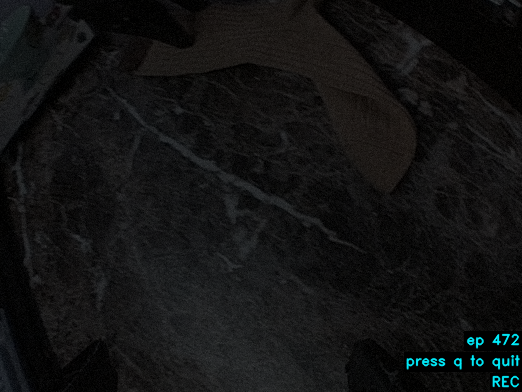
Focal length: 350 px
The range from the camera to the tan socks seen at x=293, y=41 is 9.2 inches.
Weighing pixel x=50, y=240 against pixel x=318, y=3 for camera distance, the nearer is pixel x=318, y=3.
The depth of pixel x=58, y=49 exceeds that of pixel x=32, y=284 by 3.7 inches.
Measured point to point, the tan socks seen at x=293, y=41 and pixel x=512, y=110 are 6.1 inches apart.
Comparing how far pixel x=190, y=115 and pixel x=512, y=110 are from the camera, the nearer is pixel x=512, y=110.
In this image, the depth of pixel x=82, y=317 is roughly 9.6 inches.
